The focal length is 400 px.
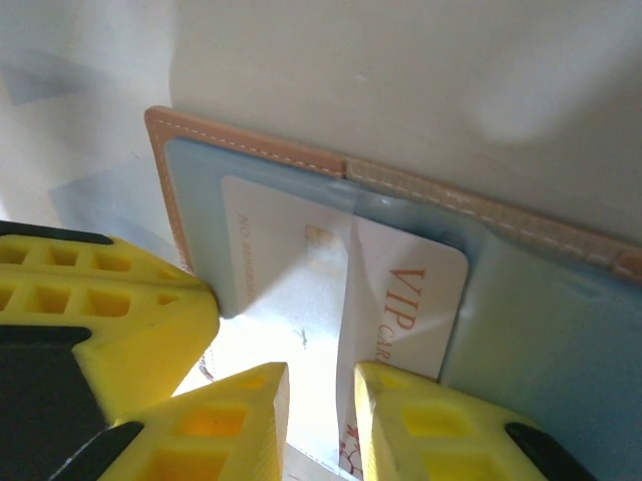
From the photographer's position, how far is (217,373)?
0.14 meters

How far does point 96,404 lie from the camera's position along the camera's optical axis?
87 millimetres

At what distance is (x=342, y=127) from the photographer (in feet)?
0.23

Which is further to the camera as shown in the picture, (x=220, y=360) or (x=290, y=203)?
(x=220, y=360)

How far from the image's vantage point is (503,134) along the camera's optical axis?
0.181 feet

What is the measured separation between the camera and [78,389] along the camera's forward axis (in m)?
0.08

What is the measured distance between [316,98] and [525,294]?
0.05m

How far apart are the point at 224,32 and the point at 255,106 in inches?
0.59

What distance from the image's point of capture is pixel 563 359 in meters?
0.06

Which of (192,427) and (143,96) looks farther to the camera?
(143,96)

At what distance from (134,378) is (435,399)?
0.07 meters

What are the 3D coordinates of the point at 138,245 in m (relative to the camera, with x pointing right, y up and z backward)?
(-0.069, -0.002, -0.149)

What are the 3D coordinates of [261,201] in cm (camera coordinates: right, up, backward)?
(-1.3, 0.8, -8.5)

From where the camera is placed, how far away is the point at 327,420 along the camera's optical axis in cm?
11.0

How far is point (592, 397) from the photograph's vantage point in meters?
0.06

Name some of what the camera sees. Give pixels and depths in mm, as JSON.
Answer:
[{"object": "holder", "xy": [251, 148], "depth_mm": 84}]

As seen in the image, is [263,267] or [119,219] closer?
[263,267]

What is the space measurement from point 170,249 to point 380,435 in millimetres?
98
